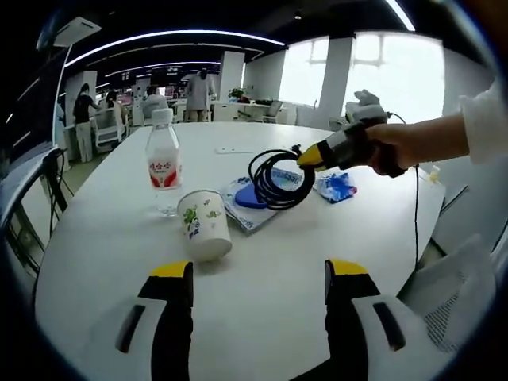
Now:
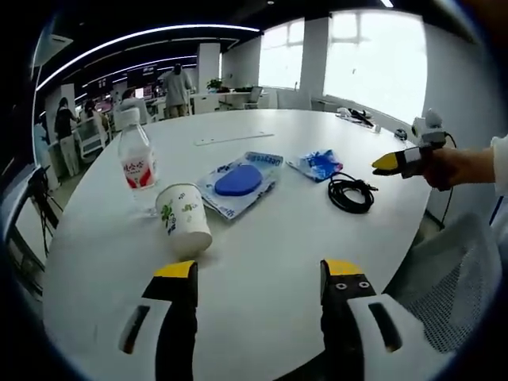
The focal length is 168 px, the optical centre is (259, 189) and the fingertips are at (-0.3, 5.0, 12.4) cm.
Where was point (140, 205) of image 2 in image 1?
[159, 204]
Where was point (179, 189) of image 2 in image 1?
[205, 195]
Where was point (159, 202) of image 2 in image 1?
[183, 204]
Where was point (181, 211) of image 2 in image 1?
[205, 217]
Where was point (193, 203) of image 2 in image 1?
[217, 211]
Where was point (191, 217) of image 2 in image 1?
[215, 224]
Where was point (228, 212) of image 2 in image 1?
[247, 223]
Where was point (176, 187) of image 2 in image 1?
[202, 193]
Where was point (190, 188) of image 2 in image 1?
[215, 196]
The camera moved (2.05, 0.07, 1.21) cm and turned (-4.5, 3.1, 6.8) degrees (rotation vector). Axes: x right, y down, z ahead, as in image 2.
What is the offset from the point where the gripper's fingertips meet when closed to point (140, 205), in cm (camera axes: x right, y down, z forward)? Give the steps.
Match in image 1: (159, 204)
Lens distortion: too large to triangulate
Estimated depth ≈ 22.4 cm
Right of the camera ≈ -19.6 cm
Down from the camera ≈ 2.6 cm
From the fingertips = (right, down, depth) − fingertips = (-19.6, 2.6, 22.4) − (-0.3, 5.0, 12.4) = (-19.3, -2.4, 10.0) cm
Between the fingers? no
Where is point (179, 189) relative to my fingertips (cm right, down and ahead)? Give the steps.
Match in image 1: (205, 195)
Lens distortion: too large to triangulate
Estimated depth ≈ 20.7 cm
Right of the camera ≈ -10.7 cm
Down from the camera ≈ 0.0 cm
From the fingertips = (right, down, depth) − fingertips = (-10.7, 0.0, 20.7) − (-0.3, 5.0, 12.4) = (-10.4, -5.0, 8.3) cm
Between the fingers? no
